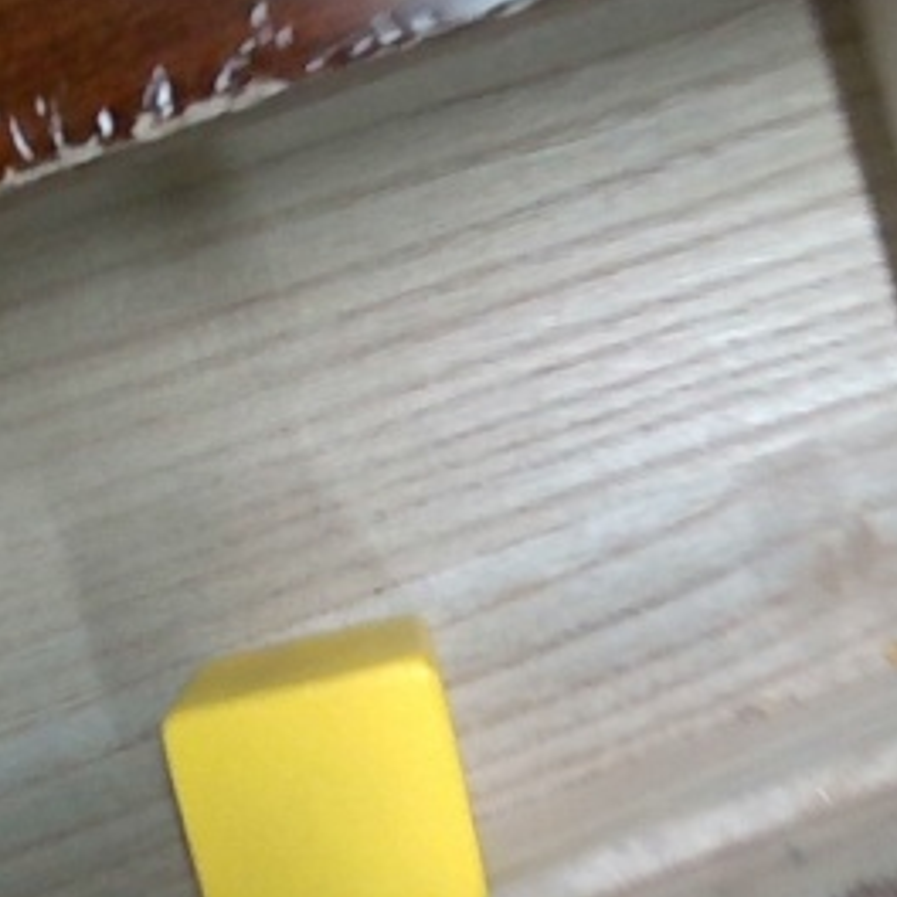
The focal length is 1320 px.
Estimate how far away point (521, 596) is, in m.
0.28
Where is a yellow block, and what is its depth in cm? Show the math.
Pixel: (314, 759)
Endpoints: (188, 828), (458, 761)
Span in the image = sqrt((458 - 188)**2 + (828 - 761)**2) = 278 px
Actual span ~ 4.8 cm
Depth = focal length * actual span / span in the image = 1320 * 4.8 / 278 = 22.8 cm
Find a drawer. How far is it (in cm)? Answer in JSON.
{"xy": [647, 334], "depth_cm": 27.5}
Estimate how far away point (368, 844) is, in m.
0.23
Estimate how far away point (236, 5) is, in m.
0.18
